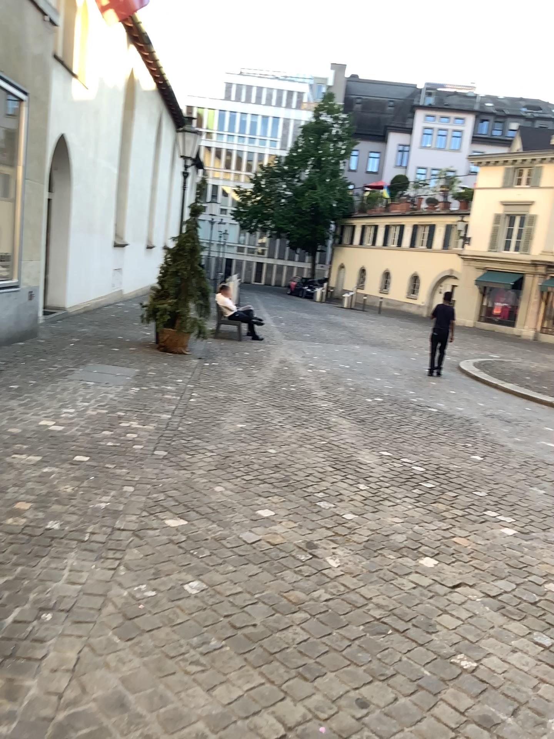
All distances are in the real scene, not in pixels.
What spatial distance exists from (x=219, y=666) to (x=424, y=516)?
7.12 feet

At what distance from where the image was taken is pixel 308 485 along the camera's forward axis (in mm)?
4434

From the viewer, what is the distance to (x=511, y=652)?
2521mm

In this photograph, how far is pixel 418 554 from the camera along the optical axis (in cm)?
342

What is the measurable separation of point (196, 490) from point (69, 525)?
0.98m

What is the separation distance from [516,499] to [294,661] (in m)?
2.91

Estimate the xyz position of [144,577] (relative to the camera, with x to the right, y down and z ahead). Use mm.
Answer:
(-603, 988, 2811)

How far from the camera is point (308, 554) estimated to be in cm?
327

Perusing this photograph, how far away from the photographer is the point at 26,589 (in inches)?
102

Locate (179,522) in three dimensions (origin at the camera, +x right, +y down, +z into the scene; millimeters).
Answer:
(-555, 920, 3508)

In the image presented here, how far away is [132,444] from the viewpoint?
493 cm

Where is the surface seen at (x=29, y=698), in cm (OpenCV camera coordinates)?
(-79, 107, 195)

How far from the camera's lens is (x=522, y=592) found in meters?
3.07

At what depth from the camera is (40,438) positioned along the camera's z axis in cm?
478

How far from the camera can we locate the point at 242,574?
295 centimetres

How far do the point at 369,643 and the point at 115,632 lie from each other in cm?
100
